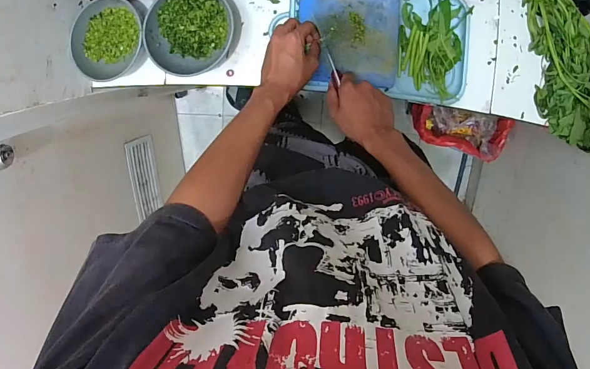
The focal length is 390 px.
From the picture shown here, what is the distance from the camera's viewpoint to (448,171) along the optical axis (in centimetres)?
150.0

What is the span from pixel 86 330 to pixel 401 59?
1.972 ft

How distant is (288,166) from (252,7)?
299mm

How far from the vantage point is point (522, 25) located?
1.920ft

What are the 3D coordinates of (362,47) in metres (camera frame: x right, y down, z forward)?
(0.114, -0.231, 0.613)

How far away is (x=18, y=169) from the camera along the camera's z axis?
26.56 inches

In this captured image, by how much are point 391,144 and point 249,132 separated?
0.644ft

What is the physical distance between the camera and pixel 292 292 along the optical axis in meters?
0.288

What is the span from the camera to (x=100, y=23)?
61.6cm

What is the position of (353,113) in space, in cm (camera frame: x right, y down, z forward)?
(8.6, -10.4, 55.5)

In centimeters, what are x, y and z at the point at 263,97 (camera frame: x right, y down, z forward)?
(-4.3, -12.1, 52.7)

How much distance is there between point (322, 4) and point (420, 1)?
0.173m

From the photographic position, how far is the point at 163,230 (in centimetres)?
34.8

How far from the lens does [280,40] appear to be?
0.537m

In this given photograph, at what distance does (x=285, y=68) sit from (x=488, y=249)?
0.363 metres

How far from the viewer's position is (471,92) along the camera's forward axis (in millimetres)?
625

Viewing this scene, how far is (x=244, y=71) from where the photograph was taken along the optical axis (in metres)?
0.671

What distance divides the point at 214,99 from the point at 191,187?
115.9 cm
